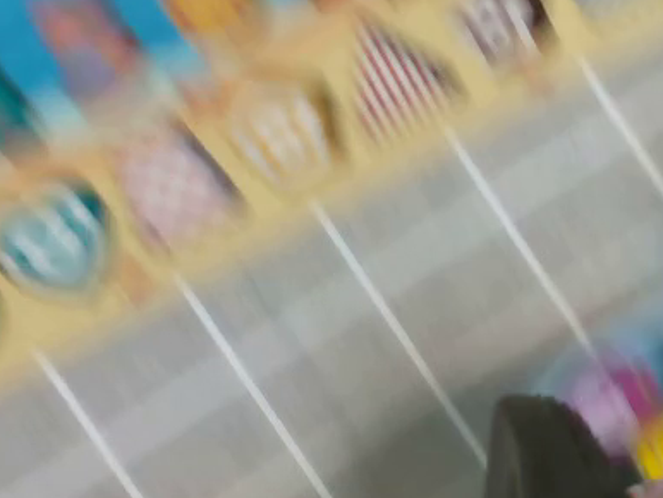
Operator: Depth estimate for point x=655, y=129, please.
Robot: roughly 13.5 in
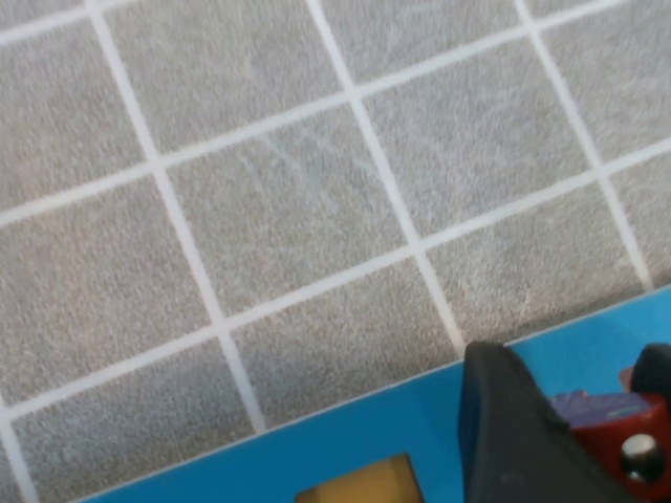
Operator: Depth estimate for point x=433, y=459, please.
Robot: roughly 5.3 in
